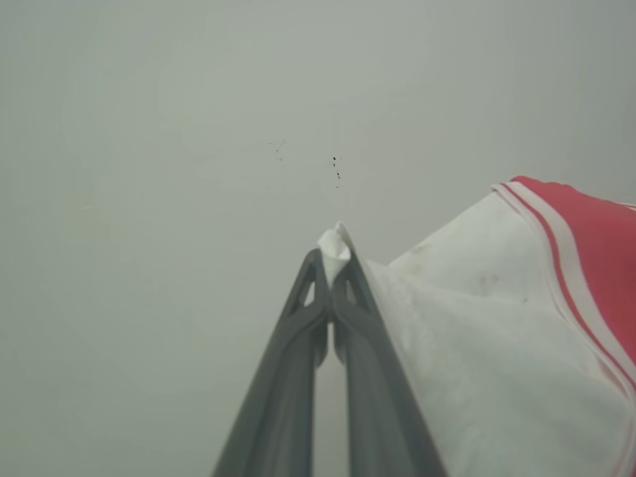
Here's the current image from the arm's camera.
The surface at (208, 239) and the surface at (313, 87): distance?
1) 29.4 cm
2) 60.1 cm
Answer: 1)
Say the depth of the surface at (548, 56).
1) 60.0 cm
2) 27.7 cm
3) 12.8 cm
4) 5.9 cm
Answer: 1)
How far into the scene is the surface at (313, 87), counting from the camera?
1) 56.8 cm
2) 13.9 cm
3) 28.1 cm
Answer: 1)
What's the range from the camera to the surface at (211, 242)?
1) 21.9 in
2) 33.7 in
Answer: 1)
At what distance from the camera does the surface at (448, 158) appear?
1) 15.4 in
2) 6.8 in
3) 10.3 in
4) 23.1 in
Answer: 4)
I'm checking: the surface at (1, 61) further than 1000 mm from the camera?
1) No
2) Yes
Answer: 1)
